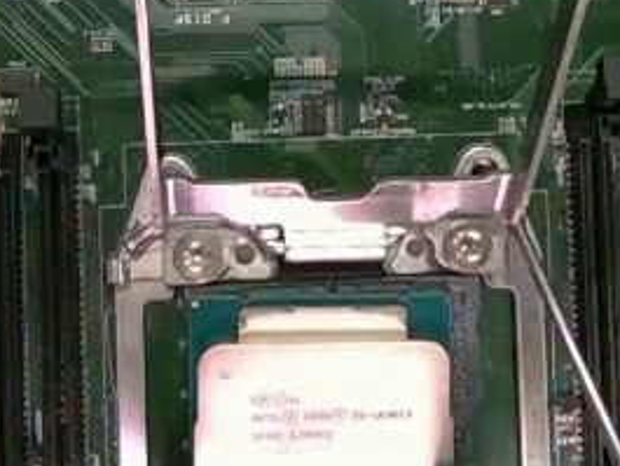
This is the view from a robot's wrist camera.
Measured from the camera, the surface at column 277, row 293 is 16 cm away.
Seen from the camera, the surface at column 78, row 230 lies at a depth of 16 cm.
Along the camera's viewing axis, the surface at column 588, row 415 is 17 cm out.
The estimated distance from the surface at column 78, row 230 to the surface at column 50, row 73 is 3 cm.
